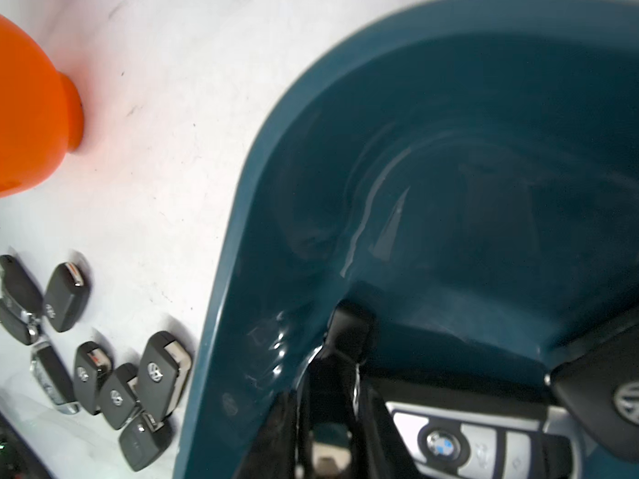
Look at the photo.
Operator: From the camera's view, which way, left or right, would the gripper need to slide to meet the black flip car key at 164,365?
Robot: left
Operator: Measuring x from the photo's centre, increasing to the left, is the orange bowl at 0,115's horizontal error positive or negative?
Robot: positive
